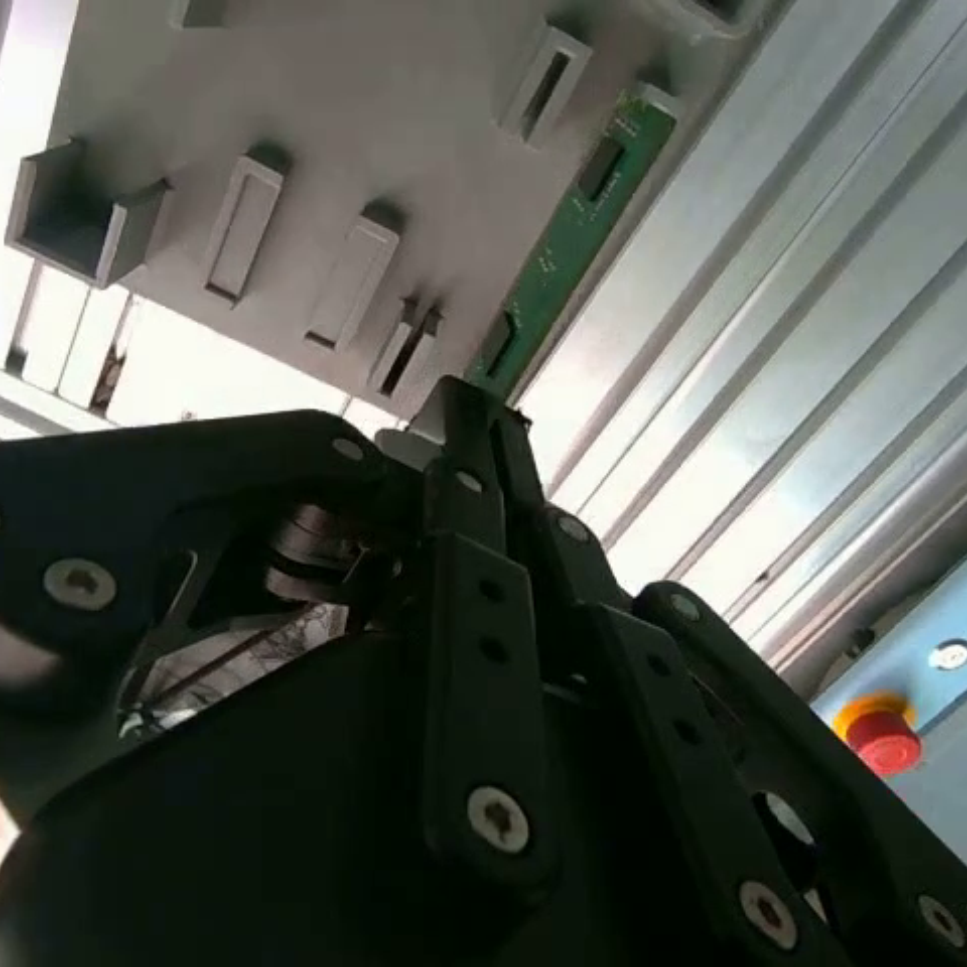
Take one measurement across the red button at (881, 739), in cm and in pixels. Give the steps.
Physical size: about 3.0 cm
Opposite edges: (864, 716), (906, 770)
Size in the image = sqrt((906 - 864)^2 + (770 - 716)^2) = 68 px
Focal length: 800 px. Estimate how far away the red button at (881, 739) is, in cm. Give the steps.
Depth = focal length * physical size / size in the image = 800 * 3.0 / 68 = 35.3 cm
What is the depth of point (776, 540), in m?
0.376
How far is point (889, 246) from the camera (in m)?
0.304
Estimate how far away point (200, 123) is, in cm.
29.1
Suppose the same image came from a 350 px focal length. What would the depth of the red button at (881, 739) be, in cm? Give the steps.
Depth = focal length * physical size / size in the image = 350 * 3.0 / 68 = 15.4 cm
